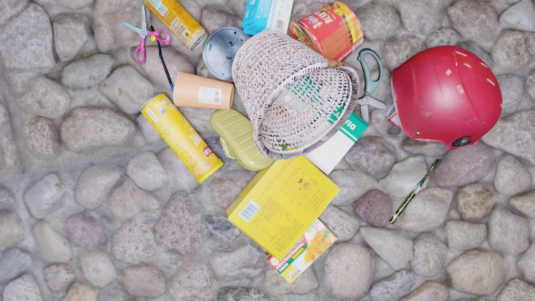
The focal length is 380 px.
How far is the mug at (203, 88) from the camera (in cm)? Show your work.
Edge pixels: (173, 88), (233, 94)
True span across the line of sight ~ 13.5 cm
Span in the image = sqrt((233 - 173)**2 + (94 - 88)**2) = 60 px
Distance = focal length * true span / span in the image = 380 * 13.5 / 60 = 85.5 cm
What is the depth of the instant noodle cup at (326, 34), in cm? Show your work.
Edge pixels: (293, 38), (352, 10)
True span across the line of sight ~ 13.9 cm
Span in the image = sqrt((352 - 293)**2 + (38 - 10)**2) = 65 px
Distance = focal length * true span / span in the image = 380 * 13.9 / 65 = 81.3 cm
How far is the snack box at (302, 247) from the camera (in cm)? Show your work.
Edge pixels: (278, 272), (326, 226)
True span across the line of sight ~ 15.5 cm
Span in the image = sqrt((326 - 278)**2 + (272 - 226)**2) = 66 px
Distance = focal length * true span / span in the image = 380 * 15.5 / 66 = 89.2 cm
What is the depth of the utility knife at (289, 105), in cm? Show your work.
Edge pixels: (301, 77), (301, 136)
True span across the line of sight ~ 13.6 cm
Span in the image = 136 - 77 = 59 px
Distance = focal length * true span / span in the image = 380 * 13.6 / 59 = 87.6 cm
